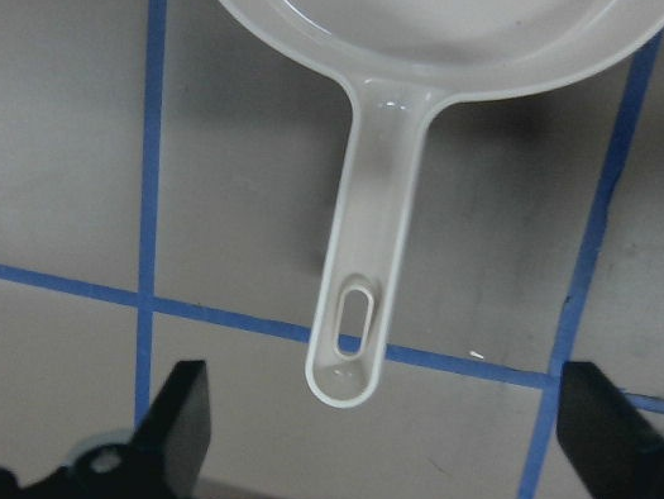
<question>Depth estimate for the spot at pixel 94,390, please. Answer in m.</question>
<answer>0.358 m.</answer>
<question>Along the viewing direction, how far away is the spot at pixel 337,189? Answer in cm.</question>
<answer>31.1 cm.</answer>
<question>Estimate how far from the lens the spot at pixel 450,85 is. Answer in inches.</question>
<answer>11.1 in.</answer>
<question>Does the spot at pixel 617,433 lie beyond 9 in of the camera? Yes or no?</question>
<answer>No.</answer>
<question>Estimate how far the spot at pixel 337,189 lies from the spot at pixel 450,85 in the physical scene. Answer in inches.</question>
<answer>3.1 in.</answer>
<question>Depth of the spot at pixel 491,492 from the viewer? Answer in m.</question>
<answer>0.333 m.</answer>
